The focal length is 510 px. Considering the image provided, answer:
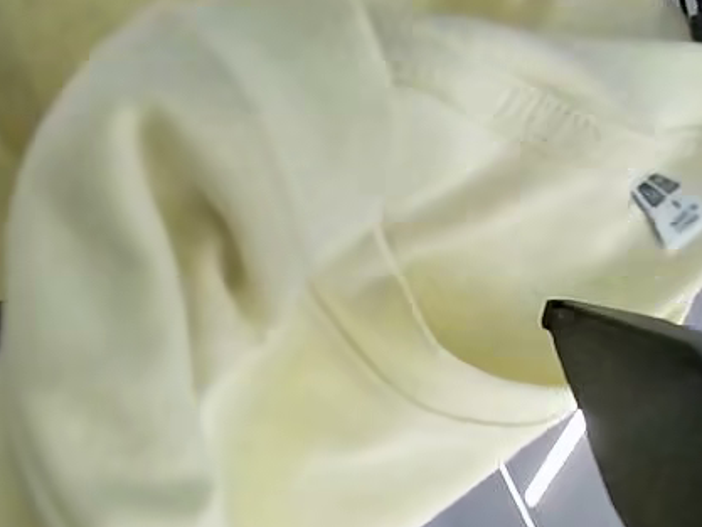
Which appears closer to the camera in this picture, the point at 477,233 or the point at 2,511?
the point at 2,511

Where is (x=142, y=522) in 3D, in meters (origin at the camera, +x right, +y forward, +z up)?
(-0.026, 0.060, -0.032)

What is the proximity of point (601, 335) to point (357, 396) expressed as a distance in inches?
1.98

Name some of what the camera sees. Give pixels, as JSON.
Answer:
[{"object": "T-shirt", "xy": [305, 182]}]

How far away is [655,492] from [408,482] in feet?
0.223

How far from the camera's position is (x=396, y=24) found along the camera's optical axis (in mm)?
99

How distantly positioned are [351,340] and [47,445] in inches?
2.53

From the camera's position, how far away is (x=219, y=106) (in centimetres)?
7.0

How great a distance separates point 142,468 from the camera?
6.1cm

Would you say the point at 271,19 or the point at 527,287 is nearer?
the point at 271,19

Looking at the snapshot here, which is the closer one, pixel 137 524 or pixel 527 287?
pixel 137 524

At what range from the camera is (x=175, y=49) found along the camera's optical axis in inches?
2.92

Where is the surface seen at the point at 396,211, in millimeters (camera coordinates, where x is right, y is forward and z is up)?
(9, 109, 11)

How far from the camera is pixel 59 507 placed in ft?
0.186

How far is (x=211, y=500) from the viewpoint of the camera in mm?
67

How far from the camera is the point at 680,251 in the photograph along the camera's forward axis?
0.146m

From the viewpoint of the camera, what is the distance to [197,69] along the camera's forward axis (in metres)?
0.072
